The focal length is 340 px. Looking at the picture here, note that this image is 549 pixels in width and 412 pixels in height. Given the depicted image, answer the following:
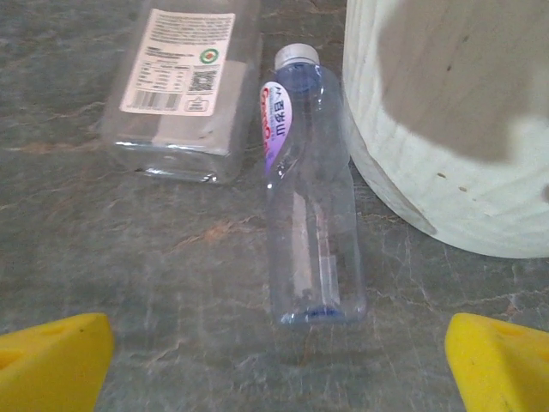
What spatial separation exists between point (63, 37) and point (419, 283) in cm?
35.9

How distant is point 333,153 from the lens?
20.5cm

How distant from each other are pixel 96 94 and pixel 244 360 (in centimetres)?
23.9

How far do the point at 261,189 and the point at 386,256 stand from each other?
97mm

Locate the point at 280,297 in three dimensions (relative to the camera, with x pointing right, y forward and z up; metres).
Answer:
(0.001, 0.186, -0.052)

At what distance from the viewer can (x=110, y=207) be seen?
0.244 metres

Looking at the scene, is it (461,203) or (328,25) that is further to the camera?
(328,25)

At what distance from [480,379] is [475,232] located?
0.122 metres

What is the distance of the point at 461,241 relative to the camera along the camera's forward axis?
0.204m

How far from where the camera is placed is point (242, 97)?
212 mm

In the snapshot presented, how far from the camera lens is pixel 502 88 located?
0.096 metres

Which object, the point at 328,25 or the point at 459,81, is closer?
the point at 459,81

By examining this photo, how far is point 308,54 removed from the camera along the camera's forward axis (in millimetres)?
229

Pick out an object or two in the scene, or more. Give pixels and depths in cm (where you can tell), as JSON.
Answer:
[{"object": "bin wall", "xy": [446, 129], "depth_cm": 12.8}, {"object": "flat clear bottle", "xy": [181, 86]}, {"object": "slim clear bottle", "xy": [313, 207]}]

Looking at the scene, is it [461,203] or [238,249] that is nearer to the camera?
[461,203]

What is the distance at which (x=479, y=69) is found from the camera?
0.098m

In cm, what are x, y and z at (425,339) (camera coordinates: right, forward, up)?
(9.0, 20.3, -8.3)

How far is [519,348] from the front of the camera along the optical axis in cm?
7.0
